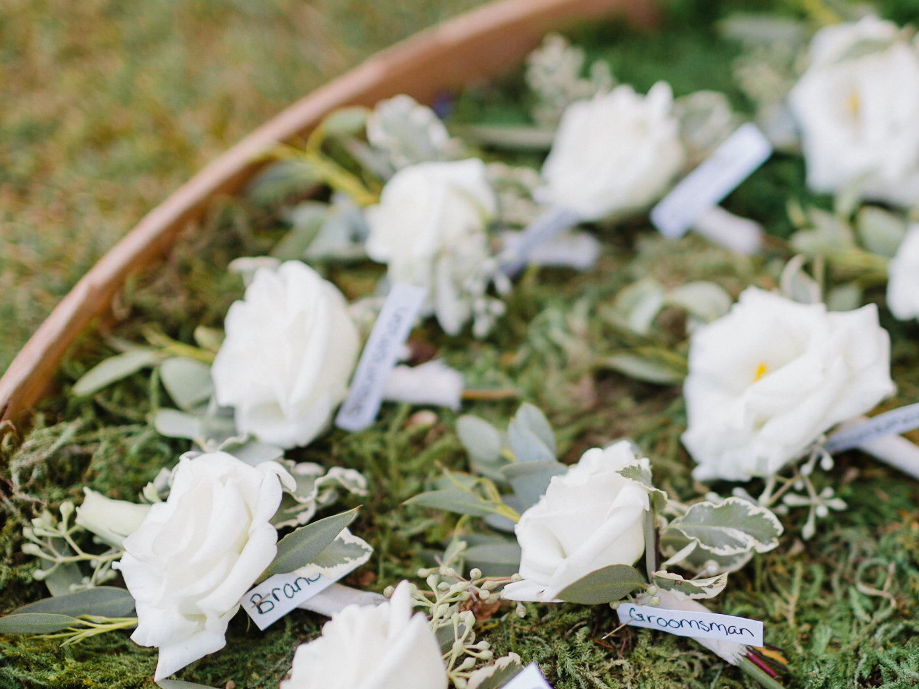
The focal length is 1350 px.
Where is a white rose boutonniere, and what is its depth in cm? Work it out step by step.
Location: (200, 555)
Endpoints: (155, 680), (245, 462)
Apparent size = √((245 − 155)² + (680 − 462)²) = 236 px
True size ≈ 5.5 cm
Distance from the camera = focal length × true size ÷ apparent size = 1350 × 5.5 ÷ 236 = 31.5 cm
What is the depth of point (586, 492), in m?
0.32
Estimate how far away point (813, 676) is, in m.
0.34
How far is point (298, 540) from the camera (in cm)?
33.6
